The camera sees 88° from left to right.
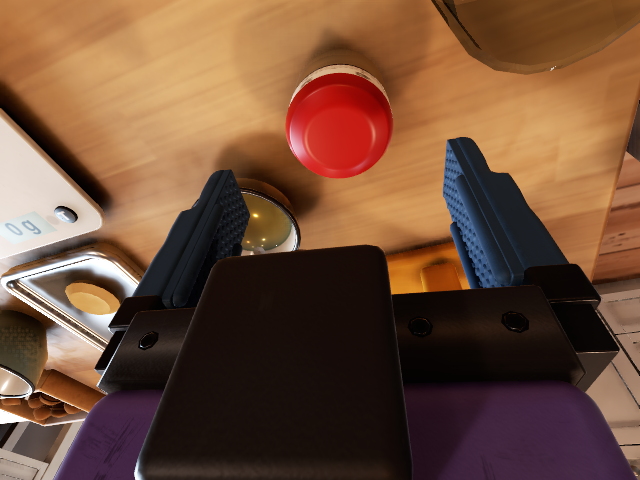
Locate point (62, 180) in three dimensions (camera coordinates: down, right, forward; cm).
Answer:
(-4.8, -20.8, 26.9)

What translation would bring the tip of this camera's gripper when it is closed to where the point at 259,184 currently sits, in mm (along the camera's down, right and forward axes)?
(-14, -54, 97)

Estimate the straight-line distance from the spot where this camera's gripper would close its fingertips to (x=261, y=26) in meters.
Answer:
0.12

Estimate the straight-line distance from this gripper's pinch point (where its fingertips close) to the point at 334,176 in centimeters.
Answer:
5.1

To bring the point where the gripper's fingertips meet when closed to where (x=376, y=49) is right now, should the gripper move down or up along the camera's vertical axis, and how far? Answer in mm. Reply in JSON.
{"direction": "up", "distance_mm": 92}

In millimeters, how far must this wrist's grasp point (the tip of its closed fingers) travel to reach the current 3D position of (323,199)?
135

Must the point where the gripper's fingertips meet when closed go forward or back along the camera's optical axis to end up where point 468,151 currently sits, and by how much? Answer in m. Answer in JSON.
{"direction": "back", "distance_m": 0.028}

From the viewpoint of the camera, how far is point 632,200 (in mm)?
1322

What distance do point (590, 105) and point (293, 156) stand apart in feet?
0.68

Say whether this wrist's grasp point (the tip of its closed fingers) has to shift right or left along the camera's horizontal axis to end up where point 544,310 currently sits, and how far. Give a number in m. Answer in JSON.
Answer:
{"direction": "right", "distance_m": 0.035}

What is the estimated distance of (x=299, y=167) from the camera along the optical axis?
10.62 inches

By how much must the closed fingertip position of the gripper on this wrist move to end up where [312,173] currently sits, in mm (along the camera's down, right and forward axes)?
(-27, -15, 117)

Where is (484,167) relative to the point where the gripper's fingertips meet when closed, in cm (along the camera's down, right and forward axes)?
(0.2, 5.1, -3.6)

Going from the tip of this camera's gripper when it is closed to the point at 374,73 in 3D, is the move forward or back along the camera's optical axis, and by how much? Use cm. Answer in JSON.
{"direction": "forward", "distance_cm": 3.8}

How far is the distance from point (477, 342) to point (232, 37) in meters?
0.22

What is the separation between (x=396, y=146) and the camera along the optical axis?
0.25 meters

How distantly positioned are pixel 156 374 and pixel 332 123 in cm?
14.8

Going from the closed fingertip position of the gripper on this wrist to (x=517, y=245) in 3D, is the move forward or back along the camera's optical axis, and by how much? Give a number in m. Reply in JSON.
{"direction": "back", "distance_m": 0.066}

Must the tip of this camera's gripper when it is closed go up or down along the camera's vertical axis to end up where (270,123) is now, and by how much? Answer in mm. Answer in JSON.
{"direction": "up", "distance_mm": 58}

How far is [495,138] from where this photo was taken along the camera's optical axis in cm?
24.4
